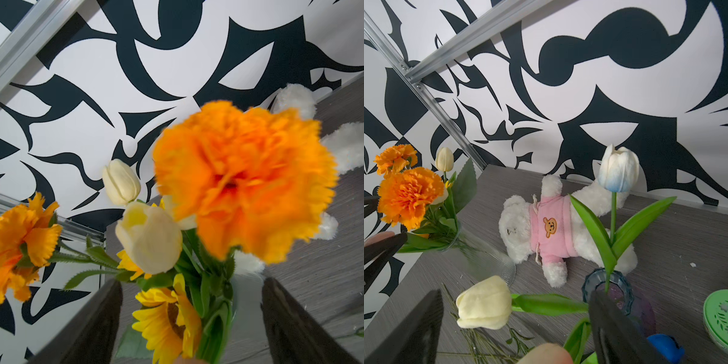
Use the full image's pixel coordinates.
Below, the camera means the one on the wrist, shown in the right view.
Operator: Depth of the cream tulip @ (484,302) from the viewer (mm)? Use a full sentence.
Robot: The depth of the cream tulip @ (484,302) is 155 mm.
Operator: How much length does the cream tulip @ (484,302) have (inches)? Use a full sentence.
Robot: The object referred to as the cream tulip @ (484,302) is roughly 1.7 in long.
